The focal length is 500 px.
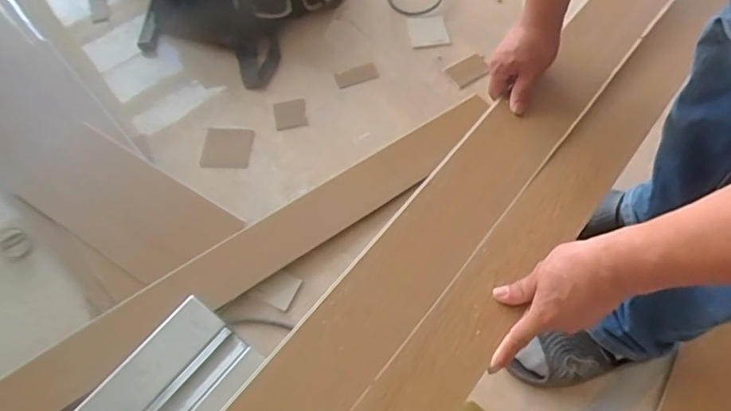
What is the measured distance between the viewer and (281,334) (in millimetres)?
823

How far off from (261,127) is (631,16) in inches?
27.71

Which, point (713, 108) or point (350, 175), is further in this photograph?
point (350, 175)

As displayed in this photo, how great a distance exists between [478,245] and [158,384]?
38.0cm

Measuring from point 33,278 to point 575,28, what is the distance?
1035mm

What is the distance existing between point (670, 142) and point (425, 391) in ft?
1.630

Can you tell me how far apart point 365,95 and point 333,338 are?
2.247 feet

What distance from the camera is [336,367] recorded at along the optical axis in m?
0.521

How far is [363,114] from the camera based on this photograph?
1064mm

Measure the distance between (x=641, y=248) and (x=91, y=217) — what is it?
0.929 meters

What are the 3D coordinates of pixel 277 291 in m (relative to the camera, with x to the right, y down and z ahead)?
(-0.151, 0.147, 0.860)

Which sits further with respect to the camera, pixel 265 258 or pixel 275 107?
pixel 275 107

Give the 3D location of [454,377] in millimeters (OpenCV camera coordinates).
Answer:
(92, 177, 518)

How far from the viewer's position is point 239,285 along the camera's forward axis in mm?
852

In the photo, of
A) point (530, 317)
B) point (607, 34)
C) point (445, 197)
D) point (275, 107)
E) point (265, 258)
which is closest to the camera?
point (530, 317)

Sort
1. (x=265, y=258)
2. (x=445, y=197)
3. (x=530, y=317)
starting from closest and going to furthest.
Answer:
(x=530, y=317), (x=445, y=197), (x=265, y=258)

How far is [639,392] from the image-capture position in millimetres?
763

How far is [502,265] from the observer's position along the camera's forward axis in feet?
1.885

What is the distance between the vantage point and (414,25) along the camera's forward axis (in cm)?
119.4

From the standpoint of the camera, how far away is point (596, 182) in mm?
625

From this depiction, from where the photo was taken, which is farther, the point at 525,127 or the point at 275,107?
the point at 275,107

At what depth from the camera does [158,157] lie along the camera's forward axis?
3.495 ft

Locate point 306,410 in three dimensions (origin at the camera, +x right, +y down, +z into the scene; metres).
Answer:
(-0.059, 0.206, 0.503)
